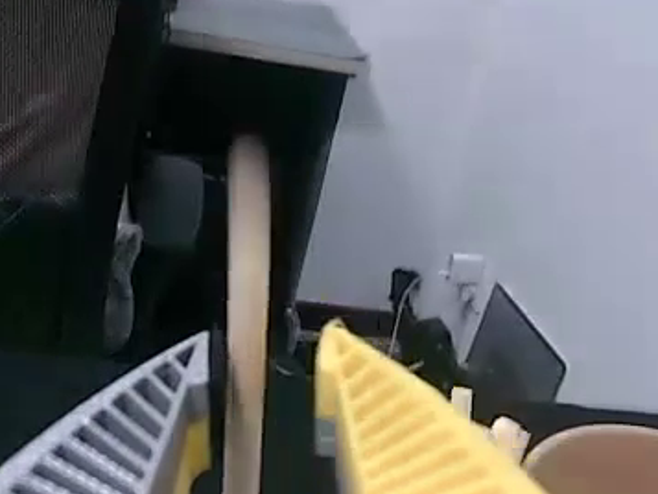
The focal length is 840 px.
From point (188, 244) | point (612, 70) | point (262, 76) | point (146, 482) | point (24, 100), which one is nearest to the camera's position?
point (146, 482)

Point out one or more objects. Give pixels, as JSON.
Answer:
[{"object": "chopstick", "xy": [244, 323]}]

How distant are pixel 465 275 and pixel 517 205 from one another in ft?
0.63

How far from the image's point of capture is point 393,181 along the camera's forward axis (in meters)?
1.61

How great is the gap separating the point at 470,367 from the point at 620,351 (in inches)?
15.69

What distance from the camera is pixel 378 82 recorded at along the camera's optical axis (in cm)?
154.9

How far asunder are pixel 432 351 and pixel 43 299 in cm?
89.7

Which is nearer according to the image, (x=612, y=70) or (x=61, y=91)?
(x=61, y=91)

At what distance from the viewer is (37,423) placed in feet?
1.38

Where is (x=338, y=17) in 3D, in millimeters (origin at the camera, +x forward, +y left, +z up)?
(1516, -17, 419)

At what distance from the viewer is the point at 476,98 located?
4.893 feet

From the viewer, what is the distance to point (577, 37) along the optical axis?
1214 mm

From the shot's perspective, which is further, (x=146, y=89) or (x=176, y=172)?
(x=176, y=172)

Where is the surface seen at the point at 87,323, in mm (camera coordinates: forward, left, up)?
(760, 221, -70)

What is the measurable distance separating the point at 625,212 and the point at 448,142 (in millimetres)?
515

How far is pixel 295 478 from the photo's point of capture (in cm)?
44.5

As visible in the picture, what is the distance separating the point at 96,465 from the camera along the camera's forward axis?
9.5 centimetres

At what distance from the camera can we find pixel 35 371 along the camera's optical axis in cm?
45.0
